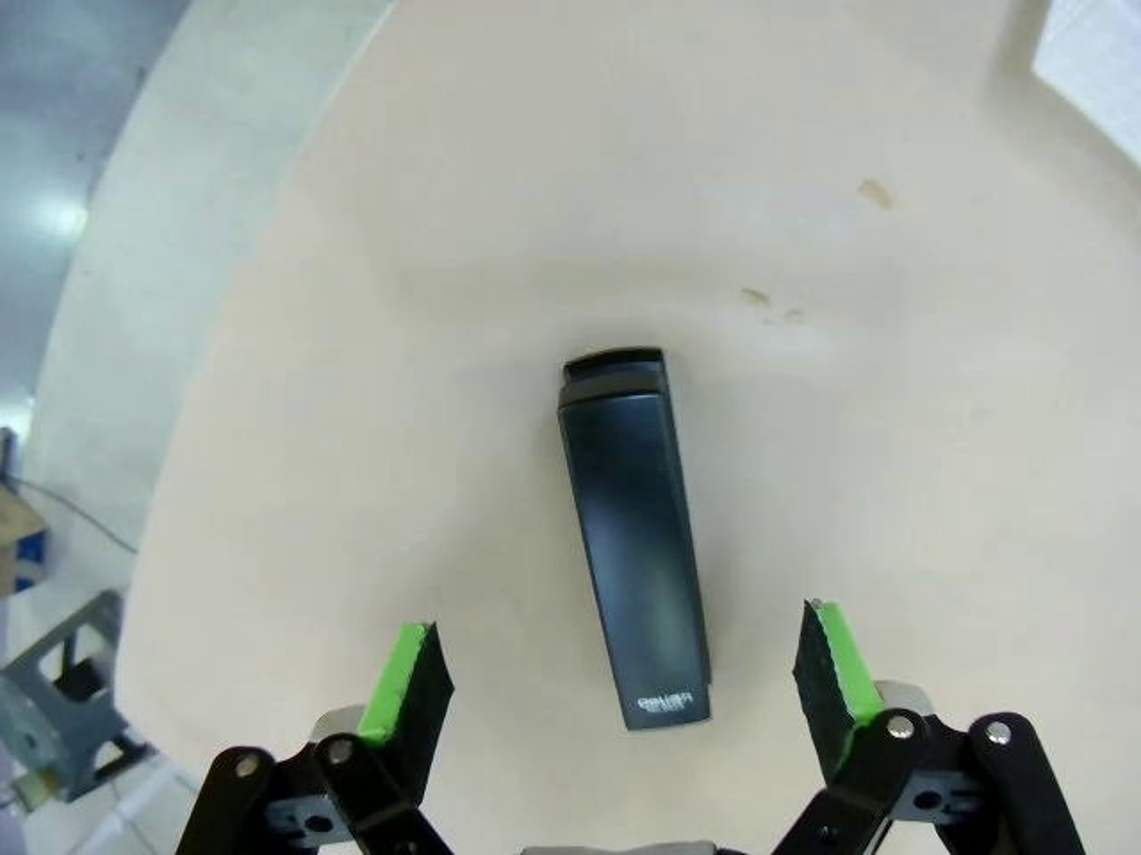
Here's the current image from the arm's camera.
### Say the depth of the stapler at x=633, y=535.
Around 163 millimeters.

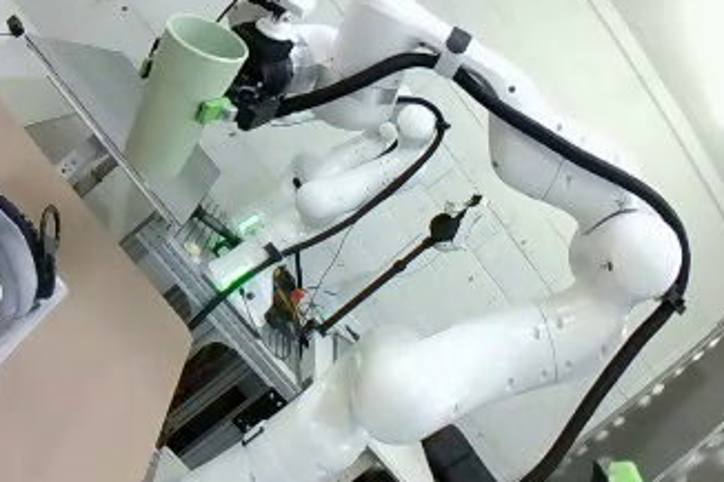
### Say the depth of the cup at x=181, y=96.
Around 744 millimeters.

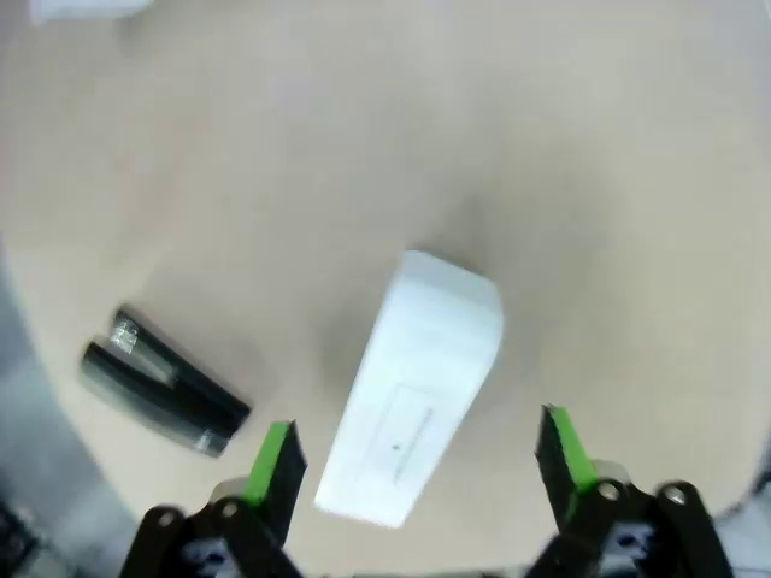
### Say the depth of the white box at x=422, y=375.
Around 169 millimeters.

